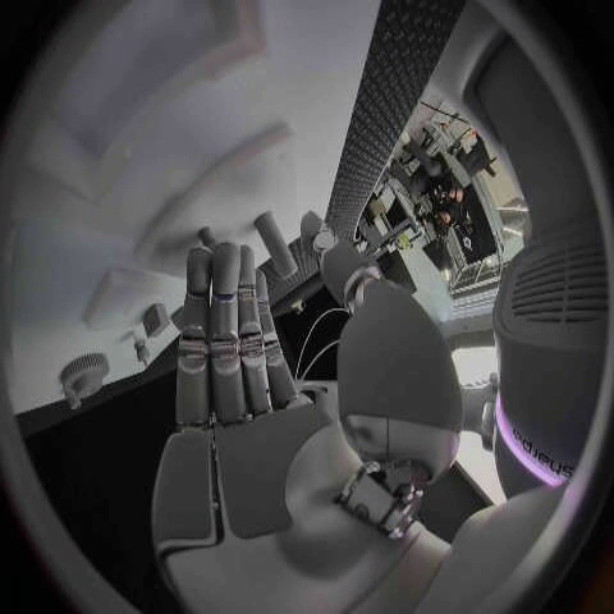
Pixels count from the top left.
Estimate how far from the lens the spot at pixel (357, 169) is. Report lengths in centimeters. That's 16.2 centimeters.
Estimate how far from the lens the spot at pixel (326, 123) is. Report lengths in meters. Close to 0.084 meters.
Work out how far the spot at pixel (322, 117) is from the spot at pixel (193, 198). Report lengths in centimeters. I'd say 8.2 centimeters.
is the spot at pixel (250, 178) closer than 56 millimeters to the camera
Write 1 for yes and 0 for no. 0
